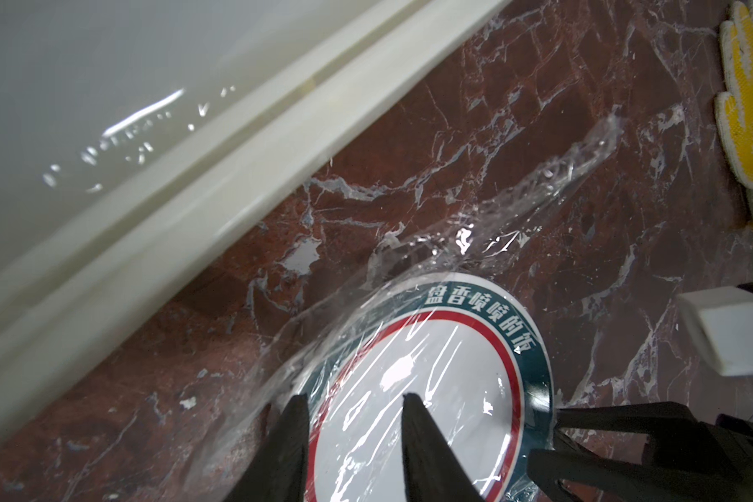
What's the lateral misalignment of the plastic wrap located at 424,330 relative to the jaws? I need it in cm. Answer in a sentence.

To line the gripper up with the plastic wrap located at 424,330, it needs to move 4.0 cm right.

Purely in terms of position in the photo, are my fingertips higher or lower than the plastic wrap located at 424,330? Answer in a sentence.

The fingertips are lower in the photo.

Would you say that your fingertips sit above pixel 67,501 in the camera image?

Yes.

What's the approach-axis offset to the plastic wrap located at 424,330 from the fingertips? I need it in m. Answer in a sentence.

The gripper's remaining advance to be level with the plastic wrap located at 424,330 is 0.062 m.

